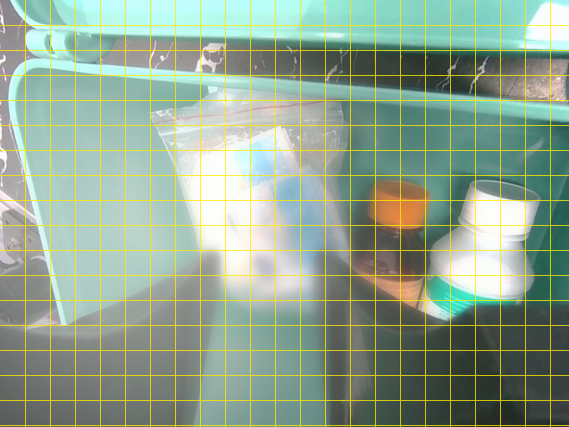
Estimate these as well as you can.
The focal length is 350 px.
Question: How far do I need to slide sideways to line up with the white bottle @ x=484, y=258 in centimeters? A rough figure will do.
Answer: 10 centimetres right

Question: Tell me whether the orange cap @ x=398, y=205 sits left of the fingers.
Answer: nope

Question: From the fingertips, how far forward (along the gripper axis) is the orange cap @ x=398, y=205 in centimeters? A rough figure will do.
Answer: 3 centimetres

